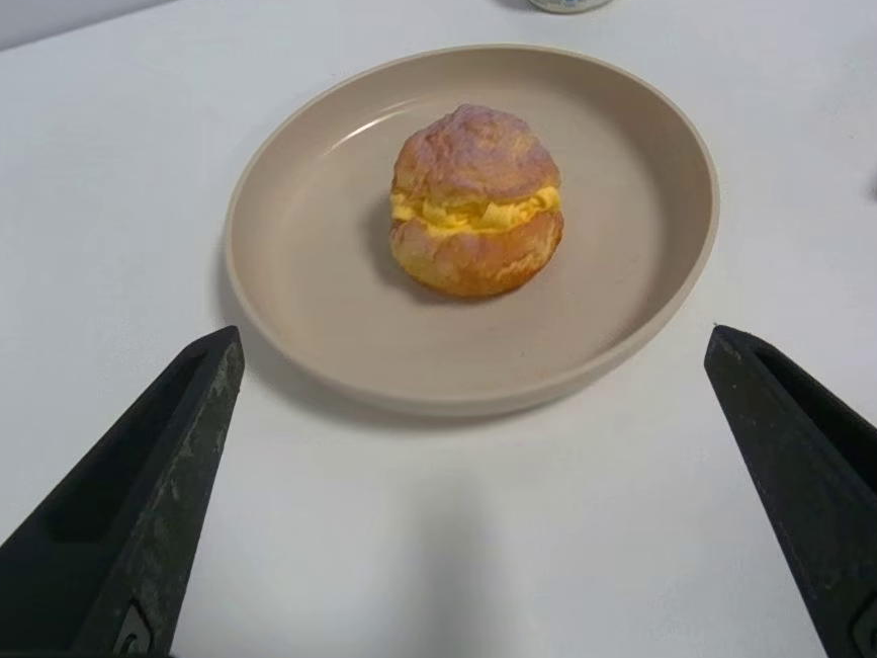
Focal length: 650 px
For my lab report, what is the width of the plate, in millimetres? Roughly is fine. Use a full sentence.
The physical width of the plate comes out to 201 mm.
